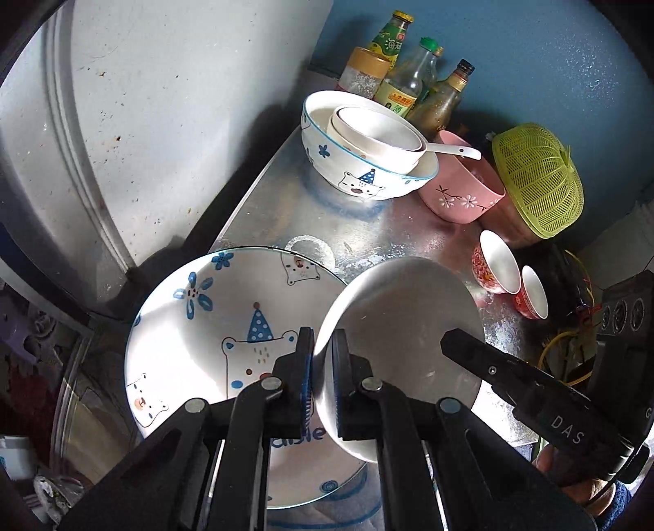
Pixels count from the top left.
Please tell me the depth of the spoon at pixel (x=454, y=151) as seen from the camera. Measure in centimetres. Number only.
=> 29.6
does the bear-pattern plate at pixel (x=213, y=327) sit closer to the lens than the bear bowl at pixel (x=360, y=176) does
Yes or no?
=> yes
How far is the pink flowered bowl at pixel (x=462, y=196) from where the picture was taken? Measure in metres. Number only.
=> 0.328
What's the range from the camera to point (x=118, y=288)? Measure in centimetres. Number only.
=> 16.3
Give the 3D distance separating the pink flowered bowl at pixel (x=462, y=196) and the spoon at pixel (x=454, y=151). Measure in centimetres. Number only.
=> 7.0
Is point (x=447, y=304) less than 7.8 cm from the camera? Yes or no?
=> no
